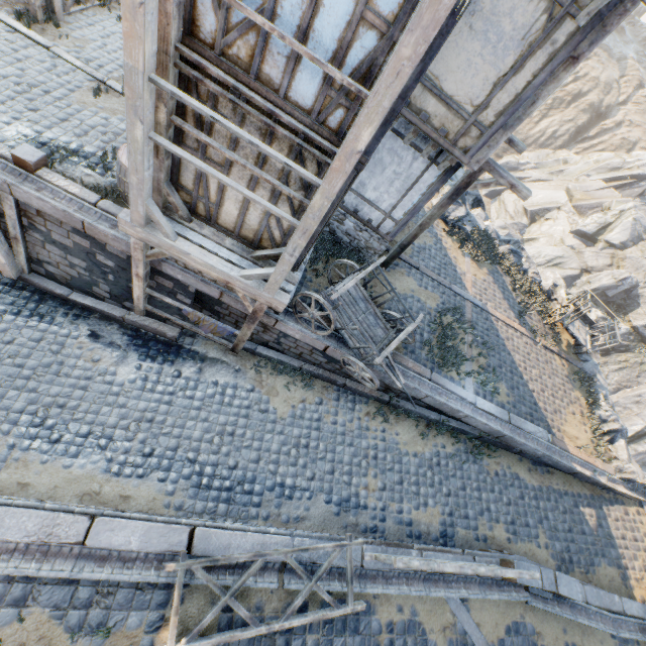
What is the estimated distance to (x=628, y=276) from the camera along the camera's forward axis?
87.1 feet

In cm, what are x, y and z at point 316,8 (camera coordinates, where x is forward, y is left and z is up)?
(382, 8, 372)

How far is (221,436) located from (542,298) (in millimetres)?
13740

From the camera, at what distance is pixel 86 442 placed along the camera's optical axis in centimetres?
744

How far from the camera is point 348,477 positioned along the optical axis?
340 inches

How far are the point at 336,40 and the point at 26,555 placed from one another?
7824mm

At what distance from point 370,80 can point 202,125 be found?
9.25 feet

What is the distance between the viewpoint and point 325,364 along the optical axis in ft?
30.9

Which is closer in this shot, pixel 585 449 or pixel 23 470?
pixel 23 470

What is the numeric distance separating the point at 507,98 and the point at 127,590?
1004cm

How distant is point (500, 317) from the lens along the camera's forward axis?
12.1 m

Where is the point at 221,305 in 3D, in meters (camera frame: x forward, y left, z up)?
(8.38, 2.63, 0.46)

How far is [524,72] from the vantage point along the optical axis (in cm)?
549

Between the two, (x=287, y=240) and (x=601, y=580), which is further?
(x=601, y=580)

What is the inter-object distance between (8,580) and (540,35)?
10915 millimetres

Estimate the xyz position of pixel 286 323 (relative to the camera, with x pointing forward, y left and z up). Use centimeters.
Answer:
(782, 89, -1)

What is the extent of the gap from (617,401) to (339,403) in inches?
1056

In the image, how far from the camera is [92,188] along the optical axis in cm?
713

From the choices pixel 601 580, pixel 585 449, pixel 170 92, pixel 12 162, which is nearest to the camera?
pixel 170 92

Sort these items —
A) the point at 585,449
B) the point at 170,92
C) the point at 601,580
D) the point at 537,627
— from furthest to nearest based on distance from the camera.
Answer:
the point at 585,449 → the point at 601,580 → the point at 537,627 → the point at 170,92

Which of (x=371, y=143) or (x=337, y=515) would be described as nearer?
(x=371, y=143)

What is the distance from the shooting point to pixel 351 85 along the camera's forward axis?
408 centimetres

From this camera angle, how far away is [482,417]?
9336mm
